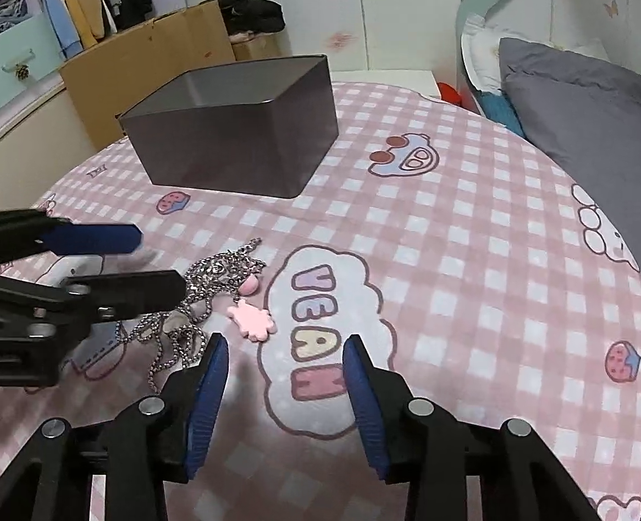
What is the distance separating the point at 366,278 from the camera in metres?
0.165

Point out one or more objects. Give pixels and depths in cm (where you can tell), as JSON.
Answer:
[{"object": "small flat pink charm", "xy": [253, 319], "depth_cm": 15.1}, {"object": "tangled silver chain necklaces", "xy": [198, 301]}]

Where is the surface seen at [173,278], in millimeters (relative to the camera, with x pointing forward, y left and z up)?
(133, 61, -7)

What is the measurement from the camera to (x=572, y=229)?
16.8cm

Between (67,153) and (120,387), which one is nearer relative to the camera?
(120,387)

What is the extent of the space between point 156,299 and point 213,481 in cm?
7.8

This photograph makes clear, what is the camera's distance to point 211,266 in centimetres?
18.4

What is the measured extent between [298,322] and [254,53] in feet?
3.761

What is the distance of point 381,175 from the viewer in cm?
21.9

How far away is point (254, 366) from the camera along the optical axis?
14.1 cm

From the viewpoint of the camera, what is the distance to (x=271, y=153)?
0.631 ft

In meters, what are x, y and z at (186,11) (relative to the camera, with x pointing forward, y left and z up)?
(0.665, 0.332, 0.656)

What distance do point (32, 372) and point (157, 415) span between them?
0.161 ft

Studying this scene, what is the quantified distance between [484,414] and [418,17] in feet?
4.556

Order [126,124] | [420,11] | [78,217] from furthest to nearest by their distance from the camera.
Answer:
[420,11] > [78,217] > [126,124]

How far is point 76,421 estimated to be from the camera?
124mm

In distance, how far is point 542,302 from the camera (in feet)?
0.461

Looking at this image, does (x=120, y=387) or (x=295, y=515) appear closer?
(x=295, y=515)
